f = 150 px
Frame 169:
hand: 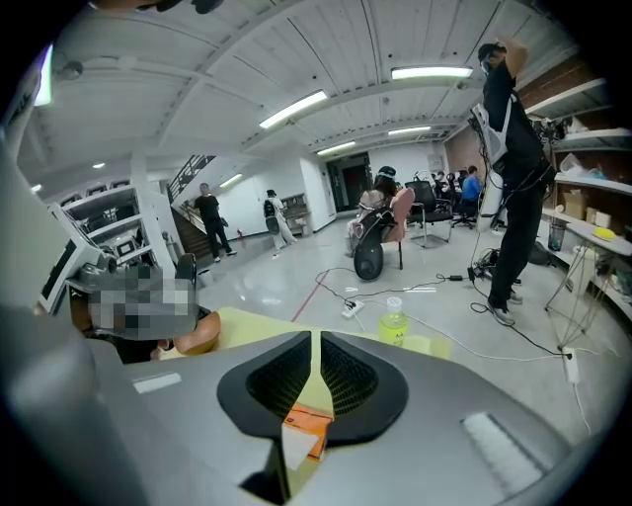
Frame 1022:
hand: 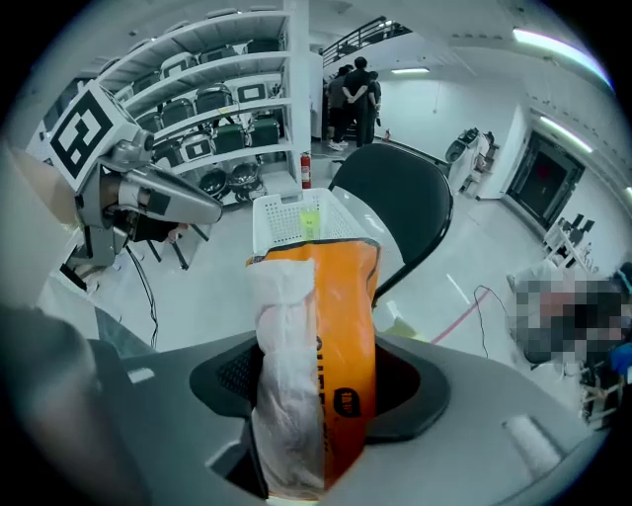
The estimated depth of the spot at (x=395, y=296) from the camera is 0.90 m.
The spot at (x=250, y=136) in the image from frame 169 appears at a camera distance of 2.78 m.
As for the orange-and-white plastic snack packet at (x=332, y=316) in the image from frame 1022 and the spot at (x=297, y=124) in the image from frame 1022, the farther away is the spot at (x=297, y=124) in the image from frame 1022.
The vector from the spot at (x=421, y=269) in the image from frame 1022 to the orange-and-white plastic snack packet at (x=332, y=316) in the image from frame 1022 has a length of 1.28 m.
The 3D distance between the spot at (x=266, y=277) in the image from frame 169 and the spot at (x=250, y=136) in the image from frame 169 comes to 3.30 m.
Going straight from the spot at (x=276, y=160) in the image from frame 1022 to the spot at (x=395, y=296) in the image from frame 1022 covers 2.12 m.
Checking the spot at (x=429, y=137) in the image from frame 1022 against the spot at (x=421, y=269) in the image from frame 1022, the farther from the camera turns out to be the spot at (x=429, y=137) in the image from frame 1022.
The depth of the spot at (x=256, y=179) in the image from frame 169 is 4.56 m.
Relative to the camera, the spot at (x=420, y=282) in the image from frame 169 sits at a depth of 1.24 m.
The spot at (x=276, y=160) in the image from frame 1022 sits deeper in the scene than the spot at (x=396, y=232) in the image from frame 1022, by 1.47 m.
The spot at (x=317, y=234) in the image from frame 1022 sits 0.50 m from the camera.
